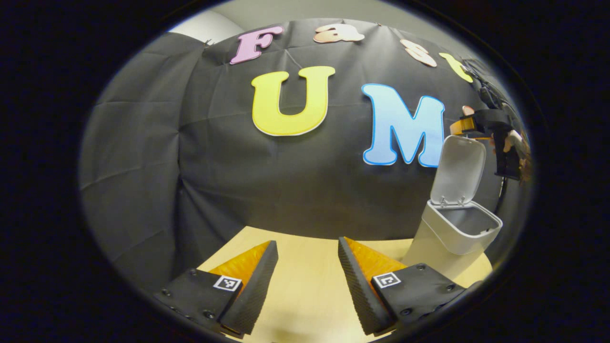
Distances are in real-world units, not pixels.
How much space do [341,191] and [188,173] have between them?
80.3 cm

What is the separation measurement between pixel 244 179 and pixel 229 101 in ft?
1.385

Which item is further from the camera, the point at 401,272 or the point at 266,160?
the point at 266,160

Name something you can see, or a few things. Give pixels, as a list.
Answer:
- bin (452, 229)

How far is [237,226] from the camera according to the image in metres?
0.689

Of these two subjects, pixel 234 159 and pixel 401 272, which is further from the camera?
pixel 234 159

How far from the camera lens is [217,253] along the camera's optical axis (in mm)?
466

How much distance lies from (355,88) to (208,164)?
750 millimetres

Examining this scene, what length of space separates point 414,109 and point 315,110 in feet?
1.290

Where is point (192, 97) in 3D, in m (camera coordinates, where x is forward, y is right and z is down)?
(0.587, -0.661, -0.520)

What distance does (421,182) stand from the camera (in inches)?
18.63

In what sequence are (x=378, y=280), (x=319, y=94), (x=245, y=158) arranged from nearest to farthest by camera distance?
(x=378, y=280) < (x=319, y=94) < (x=245, y=158)

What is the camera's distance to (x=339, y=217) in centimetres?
57.8

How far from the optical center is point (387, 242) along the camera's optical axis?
565 millimetres

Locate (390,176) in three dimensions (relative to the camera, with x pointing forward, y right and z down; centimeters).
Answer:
(49.8, 30.7, 0.3)

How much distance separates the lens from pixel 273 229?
2.138ft

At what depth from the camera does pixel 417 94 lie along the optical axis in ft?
1.347

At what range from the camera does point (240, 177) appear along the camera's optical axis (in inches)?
24.09
